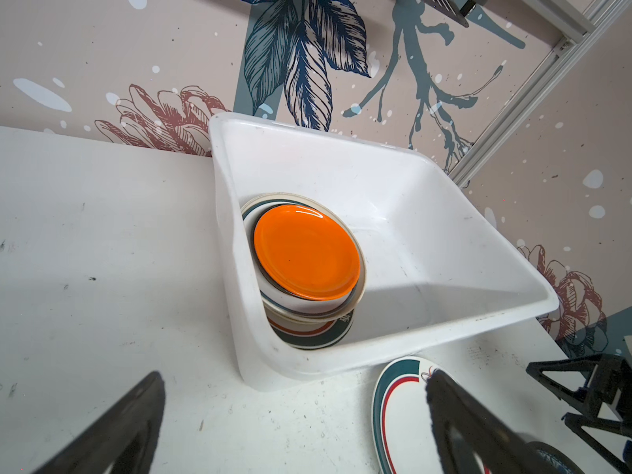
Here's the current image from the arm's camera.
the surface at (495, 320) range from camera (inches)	11.3
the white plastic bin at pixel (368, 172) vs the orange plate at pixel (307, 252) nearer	orange plate
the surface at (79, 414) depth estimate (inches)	8.4
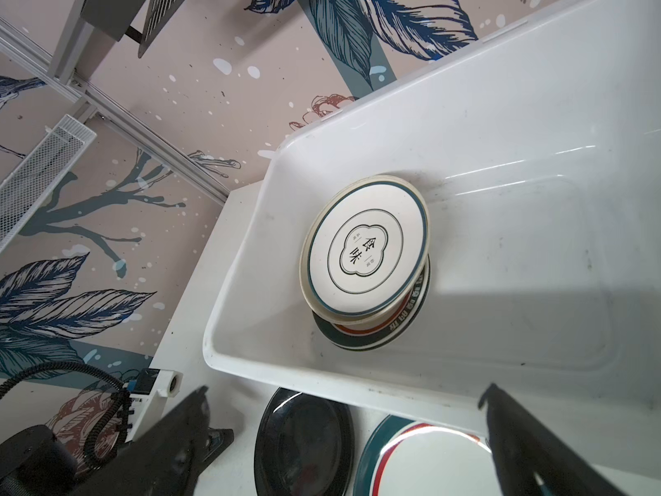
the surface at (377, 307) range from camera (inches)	12.3
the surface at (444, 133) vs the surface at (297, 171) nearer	surface at (444, 133)
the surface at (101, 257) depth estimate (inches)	27.0
